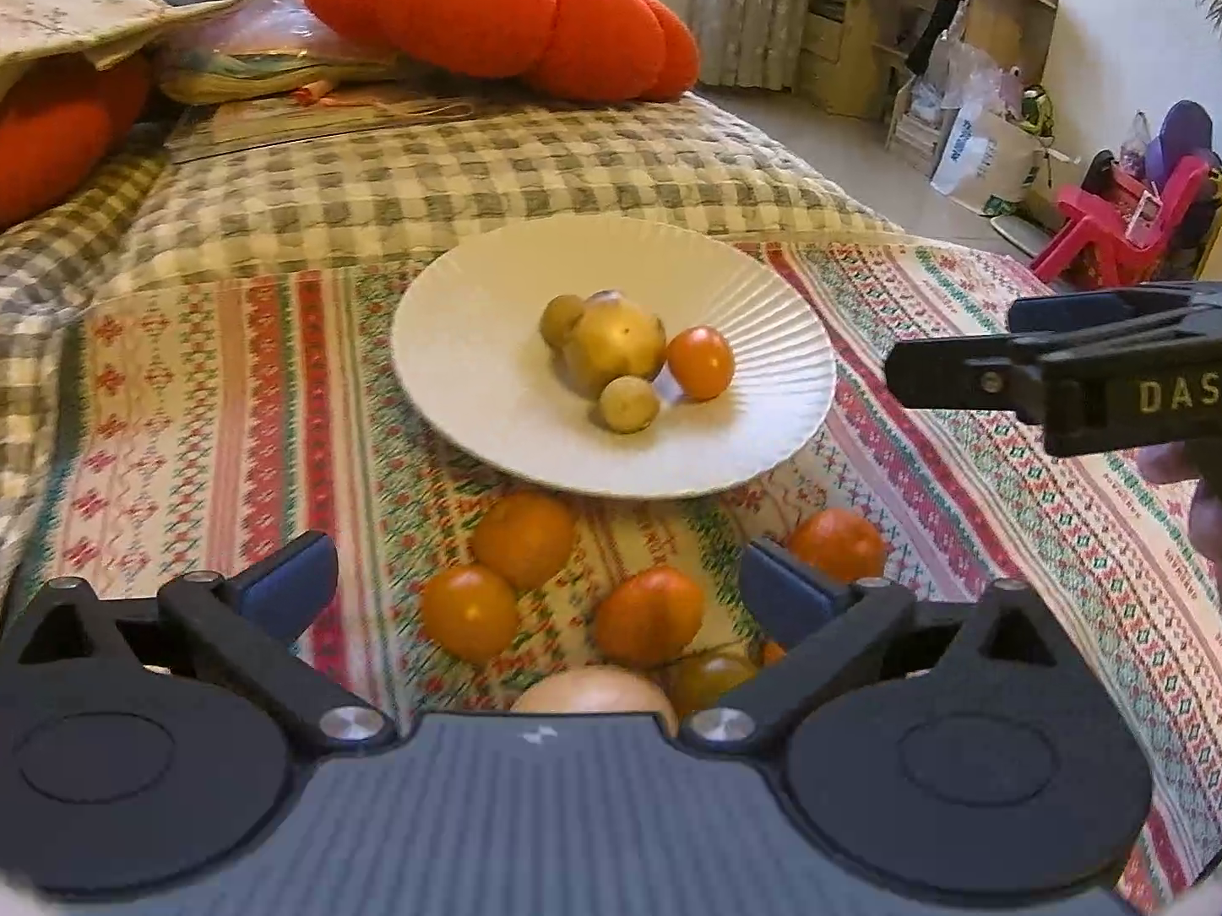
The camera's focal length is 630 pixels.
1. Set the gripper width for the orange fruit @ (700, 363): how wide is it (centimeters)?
Roughly 3 centimeters.
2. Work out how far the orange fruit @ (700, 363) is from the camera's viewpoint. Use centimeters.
The camera is 29 centimeters from the orange fruit @ (700, 363).
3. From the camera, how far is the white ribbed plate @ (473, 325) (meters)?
0.32 meters, roughly.
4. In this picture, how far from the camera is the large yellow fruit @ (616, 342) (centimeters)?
The depth is 29 centimeters.
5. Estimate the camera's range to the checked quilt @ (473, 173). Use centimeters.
Roughly 38 centimeters.
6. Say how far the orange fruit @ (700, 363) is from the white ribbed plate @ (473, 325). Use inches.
That's roughly 5 inches.
